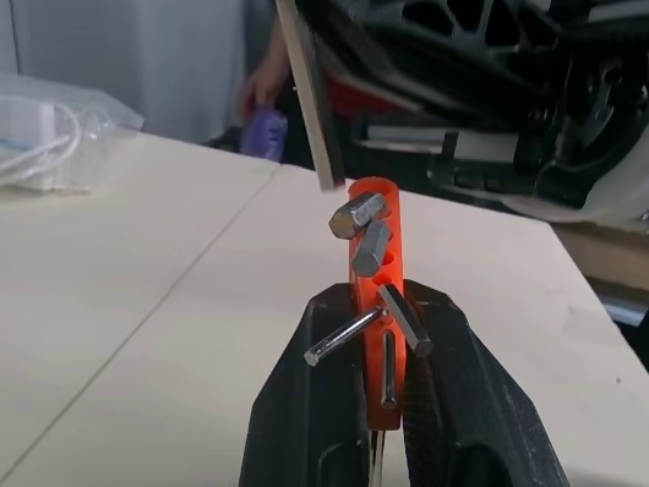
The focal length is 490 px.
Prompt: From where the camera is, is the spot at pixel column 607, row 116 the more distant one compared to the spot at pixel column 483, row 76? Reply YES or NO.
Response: YES

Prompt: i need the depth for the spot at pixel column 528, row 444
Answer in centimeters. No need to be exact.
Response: Around 6 cm

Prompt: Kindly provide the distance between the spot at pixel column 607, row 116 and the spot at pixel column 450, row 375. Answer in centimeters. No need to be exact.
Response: Around 8 cm

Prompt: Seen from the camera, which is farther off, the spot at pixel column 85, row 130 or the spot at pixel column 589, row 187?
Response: The spot at pixel column 85, row 130

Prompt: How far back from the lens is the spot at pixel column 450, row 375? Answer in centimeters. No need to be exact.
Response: Around 7 cm

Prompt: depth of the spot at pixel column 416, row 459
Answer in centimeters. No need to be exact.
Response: Around 7 cm

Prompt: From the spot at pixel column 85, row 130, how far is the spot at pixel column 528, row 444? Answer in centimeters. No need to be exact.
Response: Around 53 cm

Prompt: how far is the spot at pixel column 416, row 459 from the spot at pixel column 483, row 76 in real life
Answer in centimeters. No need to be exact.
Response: Around 7 cm

